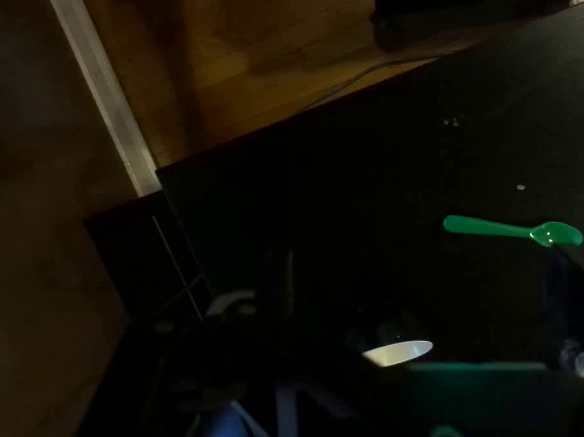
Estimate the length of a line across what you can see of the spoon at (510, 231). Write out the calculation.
Real span ≈ 16.0 cm
Edge pixels: (445, 227), (582, 236)
Span in the image = √((582 − 445)² + (236 − 227)²) = 137 px
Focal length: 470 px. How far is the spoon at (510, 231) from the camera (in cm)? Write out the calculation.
Distance = focal length × real span ÷ span in the image = 470 × 16.0 ÷ 137 = 54.9 cm
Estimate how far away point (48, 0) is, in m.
1.45
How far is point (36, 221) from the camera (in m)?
1.13
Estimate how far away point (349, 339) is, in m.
0.68
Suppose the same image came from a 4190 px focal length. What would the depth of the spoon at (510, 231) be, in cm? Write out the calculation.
Distance = focal length × real span ÷ span in the image = 4190 × 16.0 ÷ 137 = 489.3 cm
